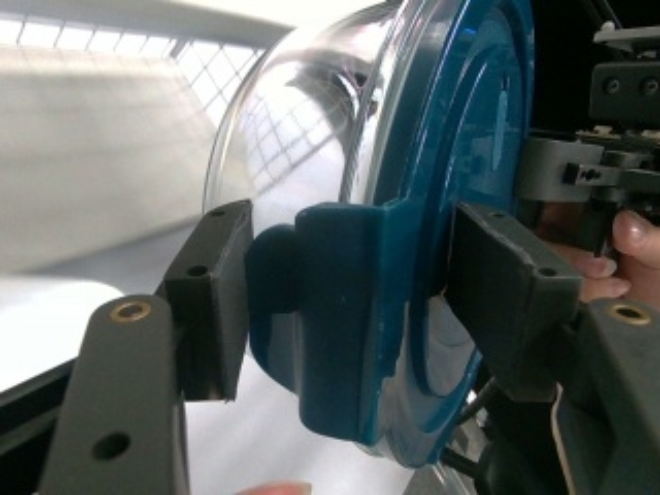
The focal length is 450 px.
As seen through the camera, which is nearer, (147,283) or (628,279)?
(628,279)

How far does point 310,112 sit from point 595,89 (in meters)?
0.203

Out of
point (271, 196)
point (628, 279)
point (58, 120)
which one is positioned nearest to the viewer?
point (271, 196)

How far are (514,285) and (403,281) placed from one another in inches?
0.92

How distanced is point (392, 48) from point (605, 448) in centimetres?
8.4

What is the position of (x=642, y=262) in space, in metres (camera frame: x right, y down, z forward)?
(0.168, 0.008, 0.242)

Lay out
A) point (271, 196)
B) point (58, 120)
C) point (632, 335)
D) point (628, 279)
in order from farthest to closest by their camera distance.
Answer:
point (58, 120)
point (628, 279)
point (271, 196)
point (632, 335)

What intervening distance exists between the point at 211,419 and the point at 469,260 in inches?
9.96

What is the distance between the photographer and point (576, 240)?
0.247m

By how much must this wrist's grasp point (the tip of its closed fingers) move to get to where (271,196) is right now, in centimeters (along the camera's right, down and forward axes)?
(-1.9, -0.9, 1.2)

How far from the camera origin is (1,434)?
0.062 metres

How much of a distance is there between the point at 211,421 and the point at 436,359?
8.53 inches

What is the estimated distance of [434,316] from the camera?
11.9 centimetres

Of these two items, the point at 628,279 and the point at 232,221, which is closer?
the point at 232,221

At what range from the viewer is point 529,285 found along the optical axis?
7.7 centimetres

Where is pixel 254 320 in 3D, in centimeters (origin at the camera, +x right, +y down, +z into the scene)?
(-1.8, 1.8, 10.7)

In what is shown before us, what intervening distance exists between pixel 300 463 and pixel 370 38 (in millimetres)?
309

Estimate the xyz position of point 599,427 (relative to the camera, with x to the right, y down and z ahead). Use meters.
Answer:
(0.039, 0.026, 0.066)

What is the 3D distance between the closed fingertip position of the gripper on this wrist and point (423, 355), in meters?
0.039

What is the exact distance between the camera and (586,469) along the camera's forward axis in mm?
66

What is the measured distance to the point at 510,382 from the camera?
8.4 cm

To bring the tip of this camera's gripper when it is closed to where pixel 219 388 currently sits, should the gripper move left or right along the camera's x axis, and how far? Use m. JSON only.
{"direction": "left", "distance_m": 0.024}

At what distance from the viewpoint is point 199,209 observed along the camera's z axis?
35.6 cm

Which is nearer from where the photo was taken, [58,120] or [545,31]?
[58,120]

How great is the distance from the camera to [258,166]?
12.8 cm

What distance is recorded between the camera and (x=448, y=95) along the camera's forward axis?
9.8cm

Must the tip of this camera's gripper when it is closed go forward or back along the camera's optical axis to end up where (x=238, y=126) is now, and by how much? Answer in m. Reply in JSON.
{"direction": "forward", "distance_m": 0.034}
